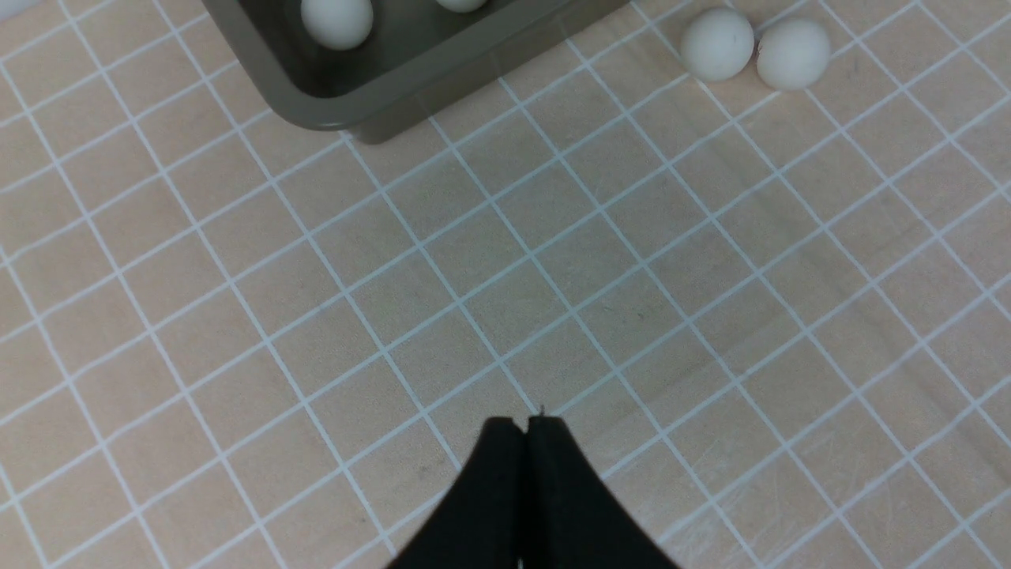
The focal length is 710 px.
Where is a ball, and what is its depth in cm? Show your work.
Location: (794, 46)
Edge pixels: (758, 54), (831, 54)
Span in the image = 831 - 758 = 73 px
Actual span ≈ 3.8 cm
Depth = focal length × actual span / span in the image = 710 × 3.8 / 73 = 37.0 cm
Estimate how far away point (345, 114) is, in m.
0.316
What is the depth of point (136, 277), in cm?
38.8
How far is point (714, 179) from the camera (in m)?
0.404
